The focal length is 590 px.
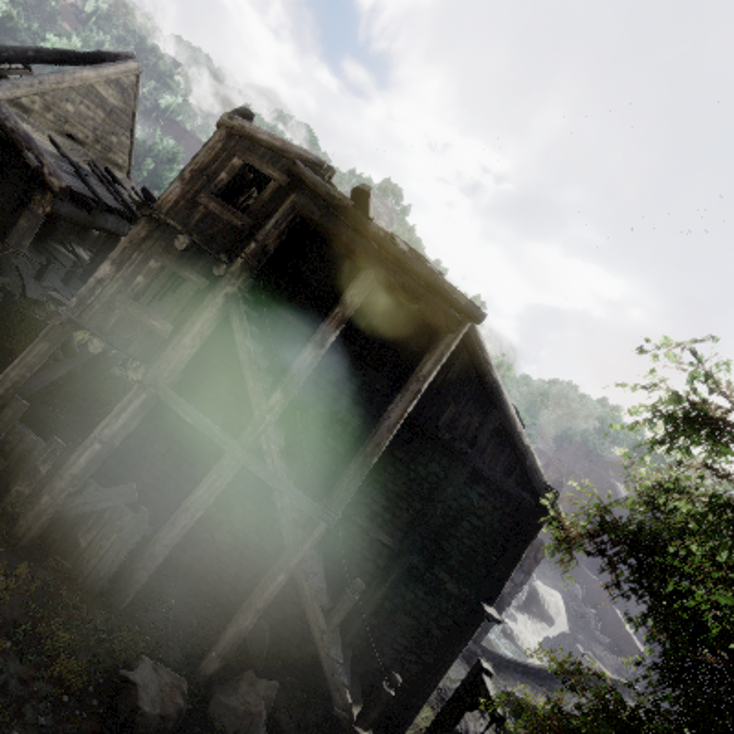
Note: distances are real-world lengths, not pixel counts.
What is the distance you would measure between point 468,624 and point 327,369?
7375 mm

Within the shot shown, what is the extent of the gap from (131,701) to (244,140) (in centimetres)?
1110

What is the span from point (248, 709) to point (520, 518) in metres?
7.79

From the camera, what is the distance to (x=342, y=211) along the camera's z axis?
485 inches

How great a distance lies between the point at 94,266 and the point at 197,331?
7394 mm

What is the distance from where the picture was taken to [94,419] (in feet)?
55.5

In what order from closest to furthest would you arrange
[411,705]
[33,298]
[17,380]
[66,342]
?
[17,380], [66,342], [33,298], [411,705]

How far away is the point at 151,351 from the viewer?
40.6 feet

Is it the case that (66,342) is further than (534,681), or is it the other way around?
(534,681)

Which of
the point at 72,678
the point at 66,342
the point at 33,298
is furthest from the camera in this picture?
the point at 33,298

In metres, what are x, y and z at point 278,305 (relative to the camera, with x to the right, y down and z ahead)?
(-2.26, -1.58, 14.57)

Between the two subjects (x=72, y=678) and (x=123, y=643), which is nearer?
(x=72, y=678)

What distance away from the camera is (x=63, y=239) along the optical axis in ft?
64.2

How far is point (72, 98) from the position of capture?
1513 centimetres

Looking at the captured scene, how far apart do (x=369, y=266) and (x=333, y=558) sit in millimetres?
7486

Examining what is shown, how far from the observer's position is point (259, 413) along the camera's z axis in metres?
12.5

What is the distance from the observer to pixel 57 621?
11.4 meters

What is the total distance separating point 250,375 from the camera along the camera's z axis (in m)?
12.5

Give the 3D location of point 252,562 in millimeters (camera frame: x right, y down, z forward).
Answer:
(-2887, 4805, 14900)

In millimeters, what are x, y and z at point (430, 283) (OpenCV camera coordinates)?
(1335, -1829, 12570)

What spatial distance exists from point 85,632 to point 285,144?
35.0ft

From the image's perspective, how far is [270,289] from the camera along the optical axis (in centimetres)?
1453

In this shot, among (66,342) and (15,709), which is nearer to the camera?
(15,709)
